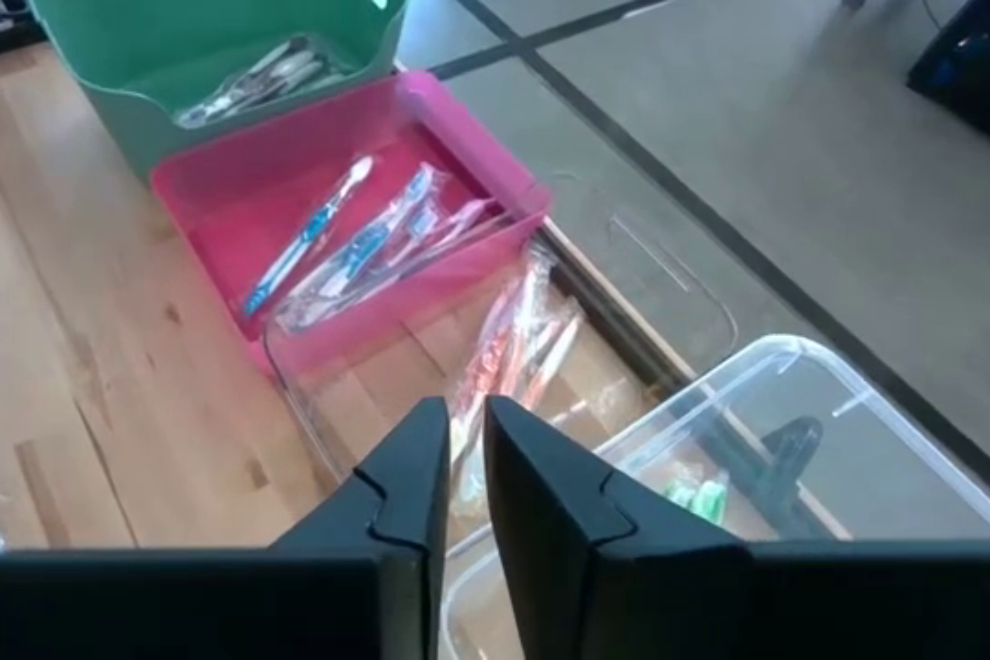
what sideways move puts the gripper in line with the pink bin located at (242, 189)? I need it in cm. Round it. Around 16cm left.
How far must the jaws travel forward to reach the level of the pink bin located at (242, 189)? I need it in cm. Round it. Around 41cm to go.
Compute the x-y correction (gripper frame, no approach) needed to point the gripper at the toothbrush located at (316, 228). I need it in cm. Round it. Go 10cm left and 4cm down.
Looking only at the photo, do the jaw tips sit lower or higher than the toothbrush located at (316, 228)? The jaw tips are lower in the photo.
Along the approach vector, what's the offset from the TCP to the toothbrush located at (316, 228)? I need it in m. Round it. That'd be 0.39m.
